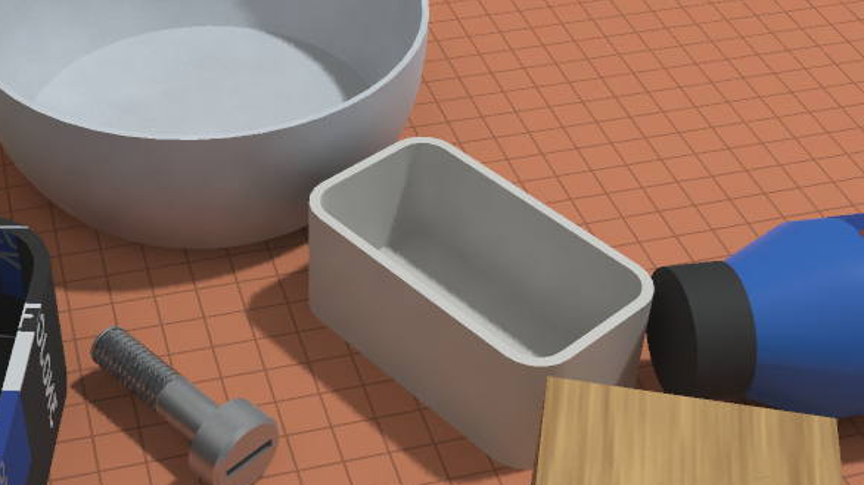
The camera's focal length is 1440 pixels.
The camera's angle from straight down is 49 deg.
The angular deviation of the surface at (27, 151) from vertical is 8 deg.
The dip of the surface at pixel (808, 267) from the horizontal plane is 27 deg.
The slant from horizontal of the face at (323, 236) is 90 deg.
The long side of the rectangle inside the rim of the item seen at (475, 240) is 71 millimeters.
